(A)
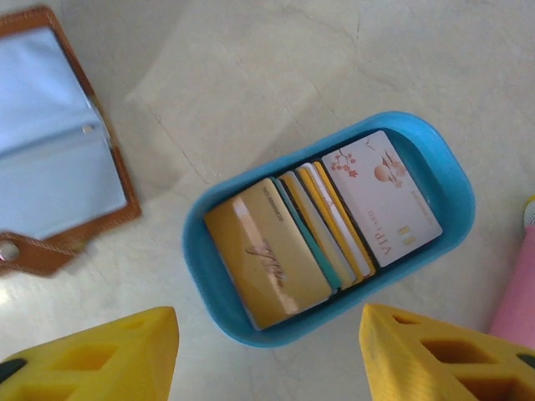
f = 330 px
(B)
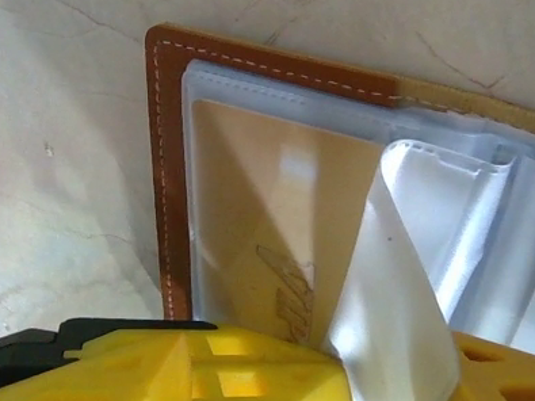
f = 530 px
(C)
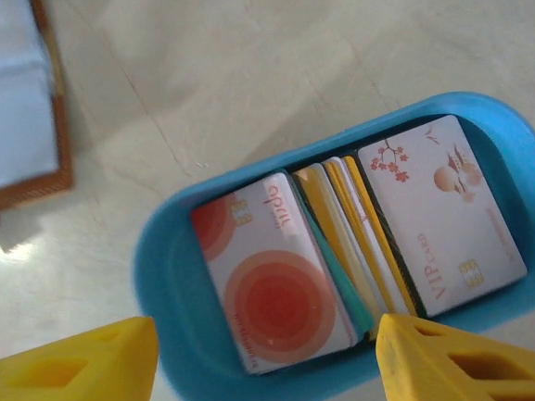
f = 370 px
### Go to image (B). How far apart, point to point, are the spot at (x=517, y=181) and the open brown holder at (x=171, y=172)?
8.6 centimetres

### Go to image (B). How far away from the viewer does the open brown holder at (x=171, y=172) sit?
14.1 centimetres

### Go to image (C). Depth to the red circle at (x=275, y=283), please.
17.0 centimetres

